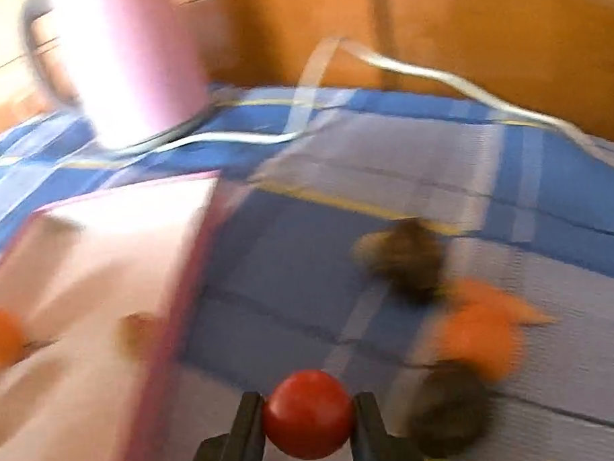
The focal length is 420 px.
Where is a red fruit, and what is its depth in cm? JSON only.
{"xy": [307, 413], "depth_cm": 10.0}
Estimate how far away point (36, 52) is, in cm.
34.3
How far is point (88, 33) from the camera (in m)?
0.33
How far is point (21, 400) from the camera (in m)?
0.21
